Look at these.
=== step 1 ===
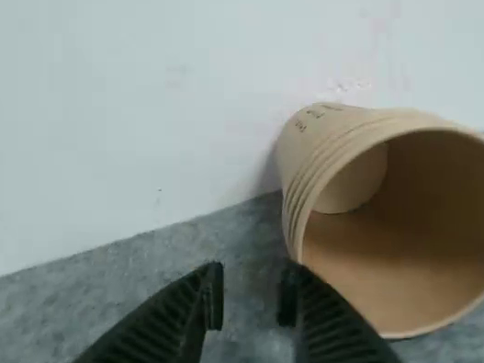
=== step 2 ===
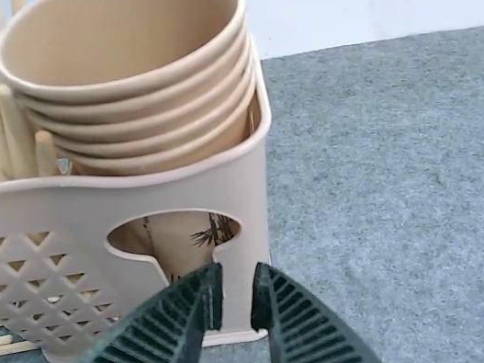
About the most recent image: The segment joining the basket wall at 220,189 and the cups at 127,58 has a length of 71 mm.
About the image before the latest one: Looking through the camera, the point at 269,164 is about 245 mm away.
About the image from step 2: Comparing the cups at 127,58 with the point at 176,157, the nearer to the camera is the point at 176,157.
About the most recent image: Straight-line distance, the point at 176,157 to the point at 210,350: 158 mm.
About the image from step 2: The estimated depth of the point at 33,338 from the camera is 215 mm.
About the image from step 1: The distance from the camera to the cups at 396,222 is 192 mm.
